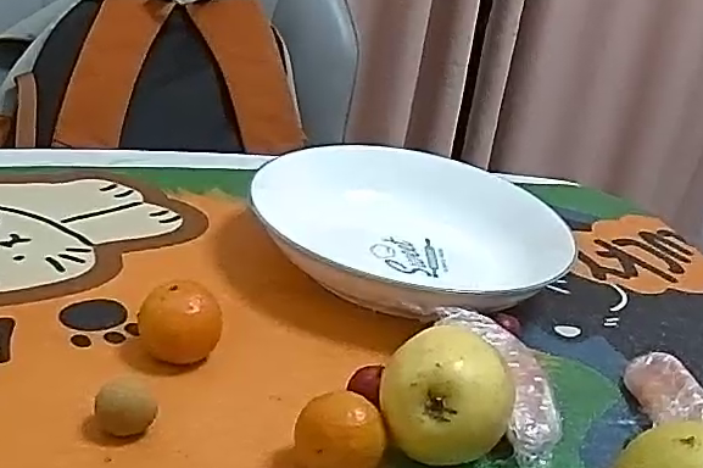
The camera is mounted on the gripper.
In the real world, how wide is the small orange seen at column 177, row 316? About 4.2 cm
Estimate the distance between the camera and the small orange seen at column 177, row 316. About 43.1 cm
